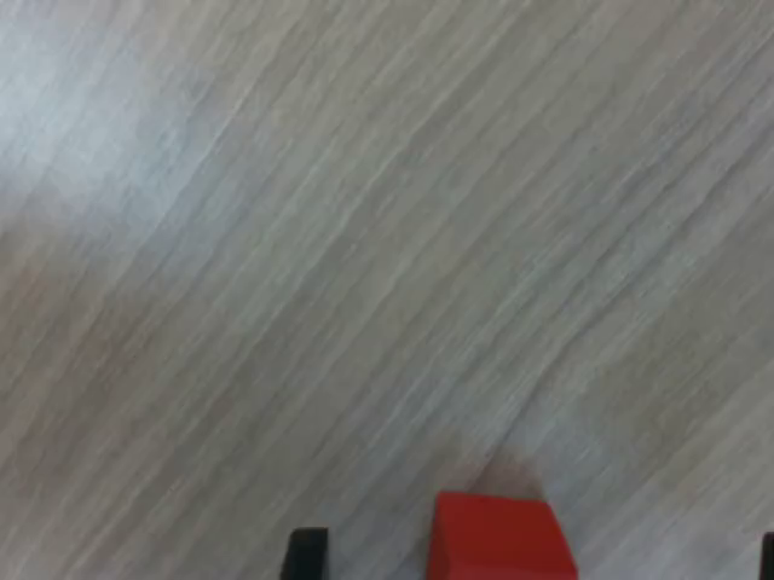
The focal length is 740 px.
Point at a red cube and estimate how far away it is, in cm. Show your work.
Pixel: (487, 538)
Opposite edges: (432, 535), (562, 535)
Apparent size = 562 - 432 = 130 px
True size: about 2.7 cm
Distance from the camera = focal length * true size / apparent size = 740 * 2.7 / 130 = 15.4 cm
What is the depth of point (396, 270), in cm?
15.1
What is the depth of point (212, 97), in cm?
14.2
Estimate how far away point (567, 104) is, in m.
0.144
